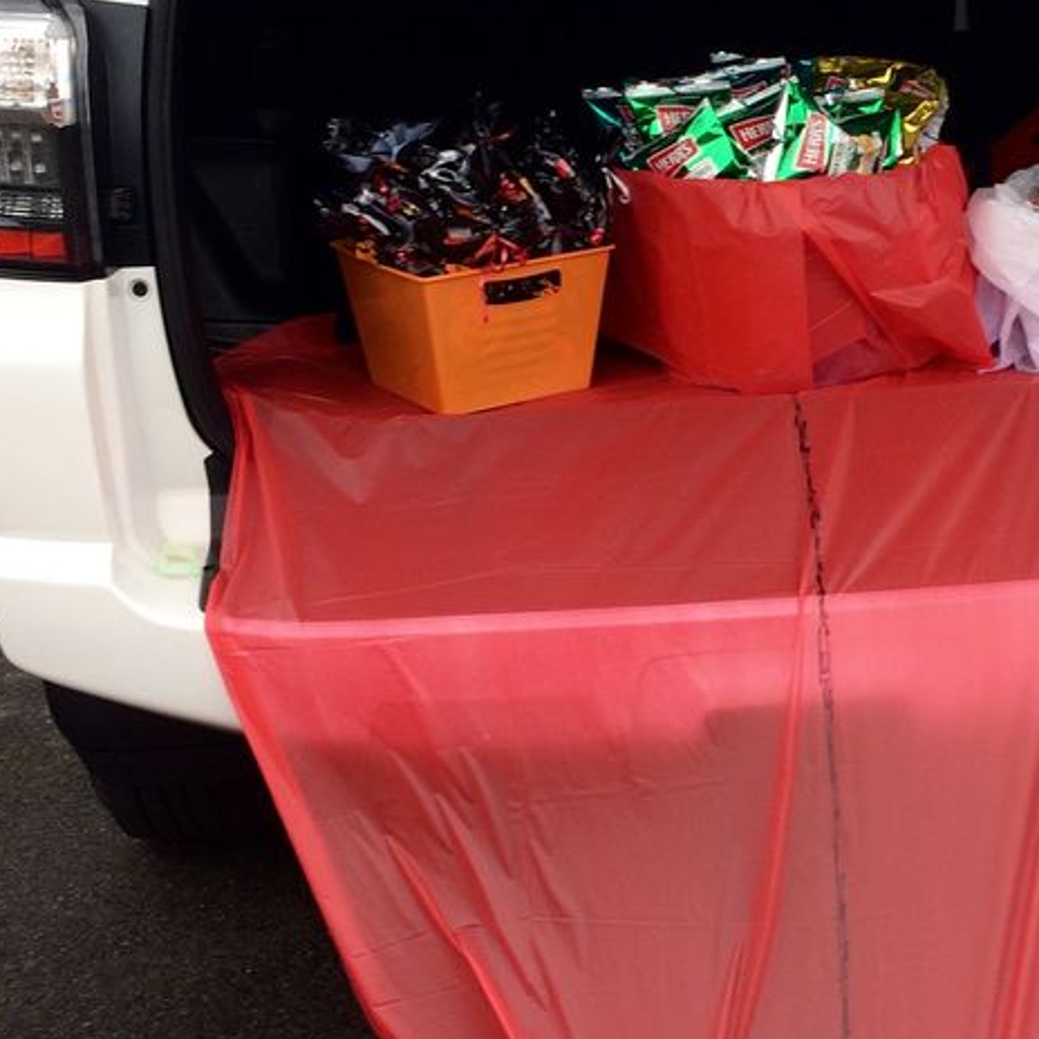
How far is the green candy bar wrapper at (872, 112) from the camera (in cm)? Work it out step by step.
Endpoints: (811, 97), (948, 97)
True span ≈ 19.5 cm
Apparent span = 948 − 811 = 137 px
Focal length ≈ 1970 px
Distance from the camera = focal length × true span ÷ apparent span = 1970 × 19.5 ÷ 137 = 280.4 cm
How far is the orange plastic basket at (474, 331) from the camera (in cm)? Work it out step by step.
Endpoints: (345, 297), (605, 297)
True span ≈ 34.2 cm
Apparent span = 605 − 345 = 260 px
Distance from the camera = focal length × true span ÷ apparent span = 1970 × 34.2 ÷ 260 = 259.1 cm
